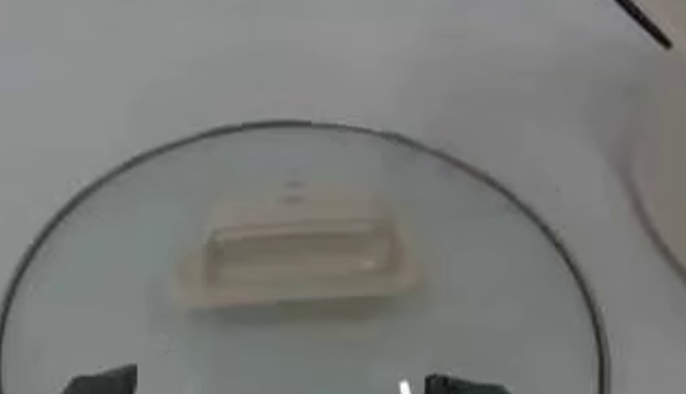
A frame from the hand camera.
**Question:** Distance of the lid handle near column 299, row 249 from the lens? Give it in mm. Format: JSON
**Answer:** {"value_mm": 314}

**Question:** Depth reading at point column 194, row 162? Give it in mm. Format: JSON
**Answer:** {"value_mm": 409}

**Question:** Compute the depth of point column 397, row 203 in camera coordinates. Give it in mm. Format: JSON
**Answer:** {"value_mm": 394}

**Question:** The lid handle near column 299, row 249 is how far from point column 521, row 290? Give it in mm. Format: JSON
**Answer:** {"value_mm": 114}

**Question:** Taking point column 225, row 218 as the closer one, how much farther is point column 249, row 105? Give it in mm. Format: JSON
**Answer:** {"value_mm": 146}

**Question:** Range to point column 83, row 85? Give it in mm. Format: JSON
**Answer:** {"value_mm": 462}

